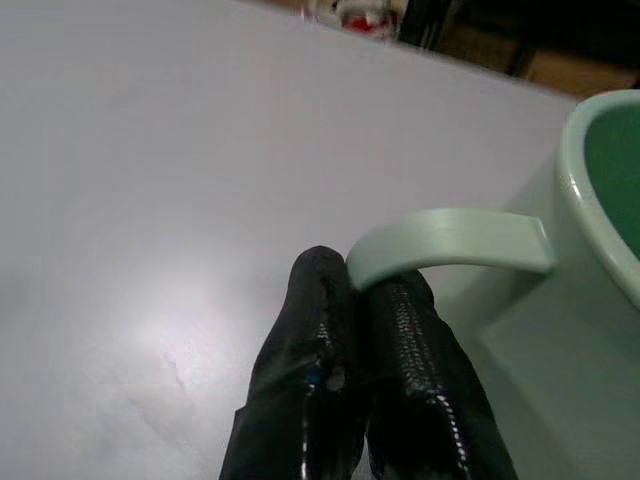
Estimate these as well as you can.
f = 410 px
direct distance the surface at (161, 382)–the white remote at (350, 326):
Not found.
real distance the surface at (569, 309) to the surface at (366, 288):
3.8 centimetres.
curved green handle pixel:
(450, 246)
